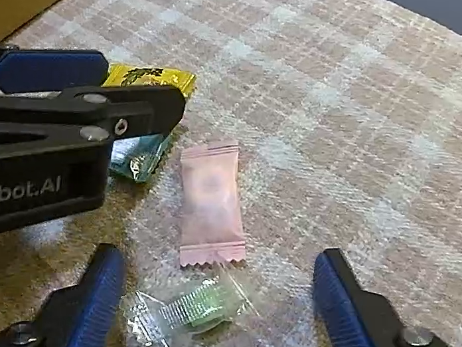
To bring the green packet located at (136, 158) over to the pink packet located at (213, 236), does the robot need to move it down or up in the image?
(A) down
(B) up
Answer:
A
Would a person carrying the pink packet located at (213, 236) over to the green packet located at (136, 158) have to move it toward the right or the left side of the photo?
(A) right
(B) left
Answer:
B
